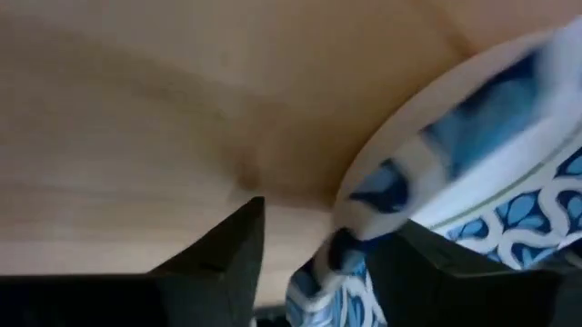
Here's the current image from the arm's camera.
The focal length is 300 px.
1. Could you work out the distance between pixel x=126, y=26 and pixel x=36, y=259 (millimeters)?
About 105 mm.
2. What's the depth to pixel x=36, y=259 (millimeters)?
About 116 mm.
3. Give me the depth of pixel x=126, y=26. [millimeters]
About 67 mm.
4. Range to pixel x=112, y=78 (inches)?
About 3 in.
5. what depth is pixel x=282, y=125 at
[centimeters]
About 10 cm.
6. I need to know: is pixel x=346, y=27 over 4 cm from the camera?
Yes.
